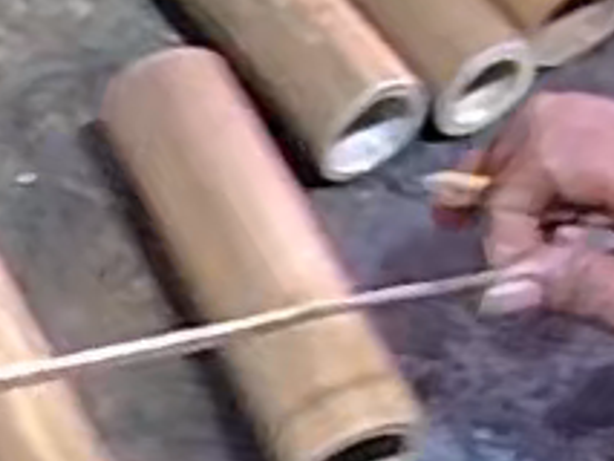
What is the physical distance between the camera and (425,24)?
2.168ft

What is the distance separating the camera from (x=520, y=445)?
2.000 feet

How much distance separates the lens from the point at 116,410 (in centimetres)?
62.3

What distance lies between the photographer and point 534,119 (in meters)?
0.519

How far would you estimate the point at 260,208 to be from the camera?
2.026 feet

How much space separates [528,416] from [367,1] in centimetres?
17.8

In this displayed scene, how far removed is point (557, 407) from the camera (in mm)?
616

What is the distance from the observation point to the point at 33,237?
0.666 metres

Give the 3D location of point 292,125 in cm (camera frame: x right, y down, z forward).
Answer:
(-0.6, -4.2, 66.5)

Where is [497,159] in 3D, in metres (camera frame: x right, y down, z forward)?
(0.060, -0.022, 0.529)

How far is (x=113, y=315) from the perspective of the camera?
2.091 feet

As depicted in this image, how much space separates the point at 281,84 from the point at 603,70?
0.144 m

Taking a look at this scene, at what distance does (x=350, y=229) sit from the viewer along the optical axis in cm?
65.8

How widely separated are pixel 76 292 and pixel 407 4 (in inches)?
6.88

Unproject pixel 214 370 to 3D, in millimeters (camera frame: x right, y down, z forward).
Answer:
(-35, 53, 636)
